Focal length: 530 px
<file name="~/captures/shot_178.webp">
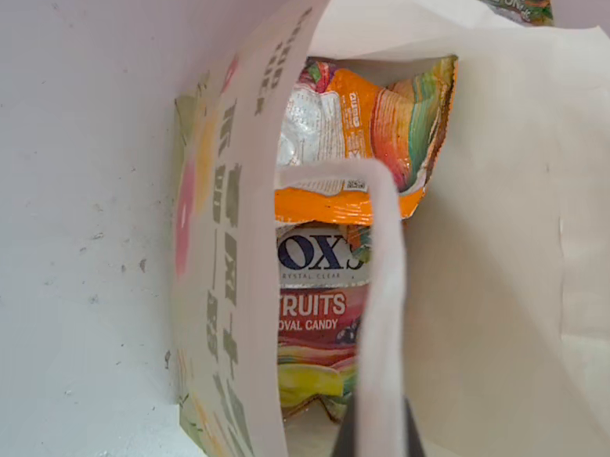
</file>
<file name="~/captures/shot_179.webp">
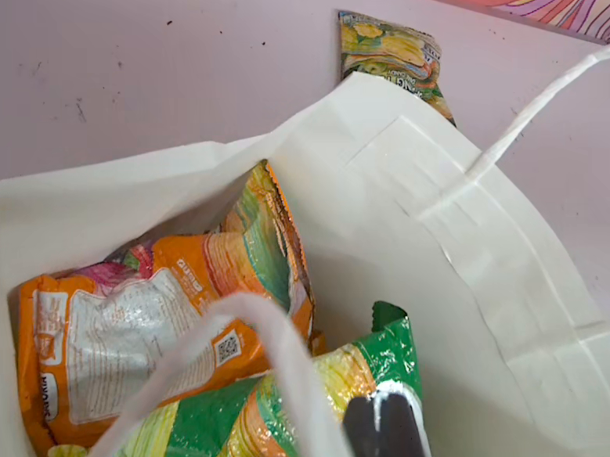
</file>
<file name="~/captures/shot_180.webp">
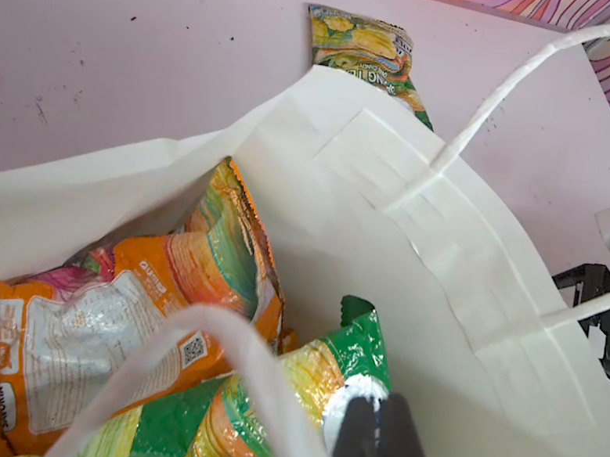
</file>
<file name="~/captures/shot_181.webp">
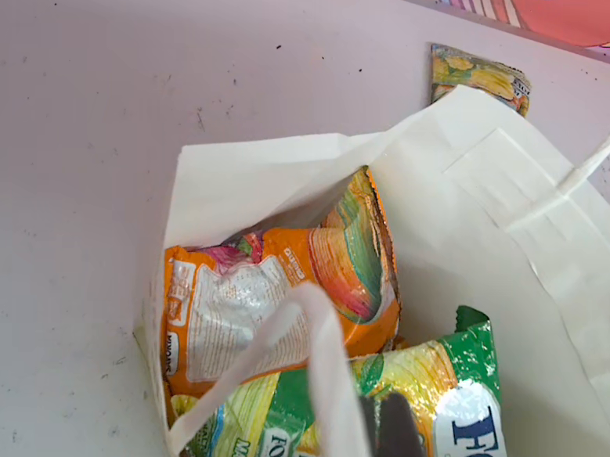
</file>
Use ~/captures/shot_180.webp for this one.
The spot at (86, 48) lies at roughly 17 inches from the camera.
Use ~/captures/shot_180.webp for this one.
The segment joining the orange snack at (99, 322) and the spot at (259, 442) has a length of 3 inches.
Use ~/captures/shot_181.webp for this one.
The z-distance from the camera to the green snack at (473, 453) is 10 inches.
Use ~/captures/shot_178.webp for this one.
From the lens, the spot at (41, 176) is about 15 inches away.
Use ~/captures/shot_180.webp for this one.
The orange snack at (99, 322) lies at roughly 10 inches from the camera.
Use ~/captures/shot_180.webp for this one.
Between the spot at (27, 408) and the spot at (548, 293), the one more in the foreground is the spot at (548, 293).
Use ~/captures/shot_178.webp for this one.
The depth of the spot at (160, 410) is 16 inches.
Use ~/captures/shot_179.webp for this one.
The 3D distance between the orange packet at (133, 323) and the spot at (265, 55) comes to 13 inches.
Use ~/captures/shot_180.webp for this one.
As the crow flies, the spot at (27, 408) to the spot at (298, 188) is 5 inches.
